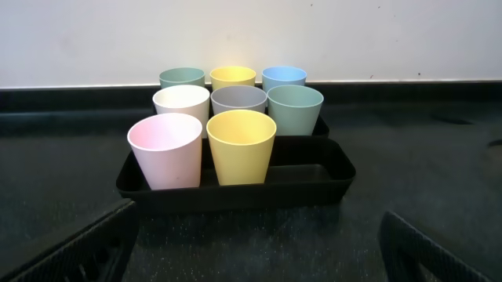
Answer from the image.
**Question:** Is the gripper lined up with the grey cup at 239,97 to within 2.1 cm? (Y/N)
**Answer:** N

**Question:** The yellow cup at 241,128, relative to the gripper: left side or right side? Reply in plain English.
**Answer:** That's left.

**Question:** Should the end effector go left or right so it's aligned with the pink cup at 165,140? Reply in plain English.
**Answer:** I'd say left.

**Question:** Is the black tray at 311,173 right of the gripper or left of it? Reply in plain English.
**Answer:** My answer: right.

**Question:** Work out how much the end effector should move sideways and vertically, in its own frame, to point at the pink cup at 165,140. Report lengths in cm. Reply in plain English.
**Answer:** Aligning the claw with the pink cup at 165,140 in the gripper's frame takes 10.8 cm left and 5.9 cm down.

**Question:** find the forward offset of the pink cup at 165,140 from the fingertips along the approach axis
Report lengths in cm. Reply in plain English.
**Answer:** Close to 19.3 cm.

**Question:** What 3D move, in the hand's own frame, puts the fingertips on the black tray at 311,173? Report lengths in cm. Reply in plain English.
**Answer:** Measured from the fingertips in the tool frame, the black tray at 311,173 lies 7.5 cm right, 12.1 cm down and 22.7 cm forward.

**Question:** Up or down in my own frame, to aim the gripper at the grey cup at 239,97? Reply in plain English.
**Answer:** In the end effector's frame, pointing straight at the grey cup at 239,97 requires the gripper to move down.

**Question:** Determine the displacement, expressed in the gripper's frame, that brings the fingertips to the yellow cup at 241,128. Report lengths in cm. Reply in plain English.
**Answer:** It's 1.9 cm left, 5.1 cm down and 21.4 cm forward.

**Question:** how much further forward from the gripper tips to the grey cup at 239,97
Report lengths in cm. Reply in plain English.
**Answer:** Approx. 30.3 cm.

